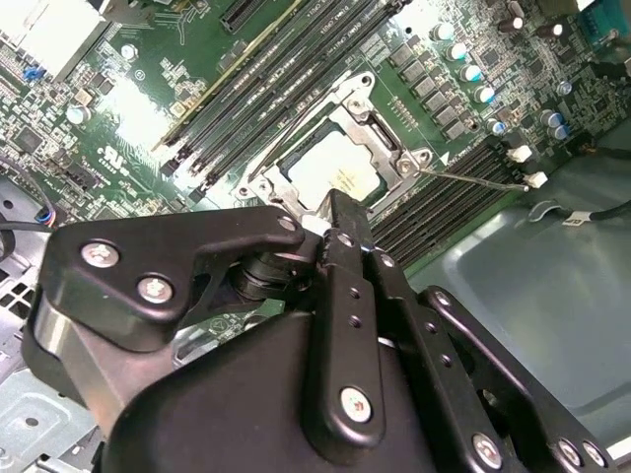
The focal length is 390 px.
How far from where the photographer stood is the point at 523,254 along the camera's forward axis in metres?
0.221

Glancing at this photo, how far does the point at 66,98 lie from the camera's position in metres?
0.212

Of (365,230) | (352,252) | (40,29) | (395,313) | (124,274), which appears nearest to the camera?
(124,274)

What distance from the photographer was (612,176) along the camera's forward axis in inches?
8.26

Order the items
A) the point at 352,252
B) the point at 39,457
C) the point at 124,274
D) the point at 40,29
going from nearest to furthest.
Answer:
the point at 124,274
the point at 352,252
the point at 40,29
the point at 39,457

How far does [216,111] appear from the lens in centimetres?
21.6

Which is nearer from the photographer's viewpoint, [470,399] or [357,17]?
[470,399]

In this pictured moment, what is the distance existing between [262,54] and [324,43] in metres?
0.033

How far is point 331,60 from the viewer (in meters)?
0.209

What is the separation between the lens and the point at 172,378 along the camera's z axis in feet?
0.203

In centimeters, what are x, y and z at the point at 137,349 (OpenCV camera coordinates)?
(-3.1, 2.0, 6.8)

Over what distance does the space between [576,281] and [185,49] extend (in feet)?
0.751

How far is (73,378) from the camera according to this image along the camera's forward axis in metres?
0.069

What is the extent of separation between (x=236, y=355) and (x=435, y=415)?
3.9 cm

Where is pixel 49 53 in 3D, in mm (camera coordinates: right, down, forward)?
(-133, -91, 194)

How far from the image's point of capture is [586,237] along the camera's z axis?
0.655 feet

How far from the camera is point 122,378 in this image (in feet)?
0.210

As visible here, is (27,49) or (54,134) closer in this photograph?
(27,49)

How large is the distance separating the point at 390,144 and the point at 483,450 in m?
0.186

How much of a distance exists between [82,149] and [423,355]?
0.224 metres

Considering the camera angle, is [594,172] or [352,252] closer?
[352,252]

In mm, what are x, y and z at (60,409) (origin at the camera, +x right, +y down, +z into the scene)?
(-130, 89, 197)

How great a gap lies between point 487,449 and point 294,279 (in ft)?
0.213
